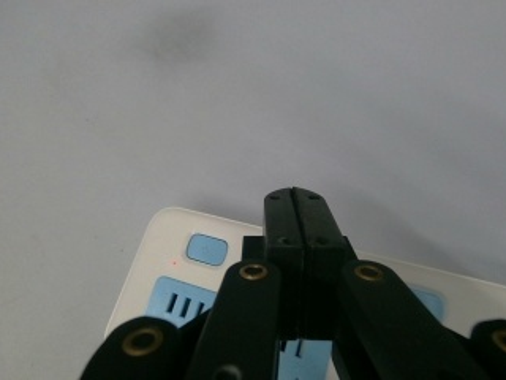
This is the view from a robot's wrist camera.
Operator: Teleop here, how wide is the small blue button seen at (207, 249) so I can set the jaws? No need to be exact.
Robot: Looks like 0.01 meters.
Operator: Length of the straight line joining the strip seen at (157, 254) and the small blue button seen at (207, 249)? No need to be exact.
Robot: Around 0.02 meters.
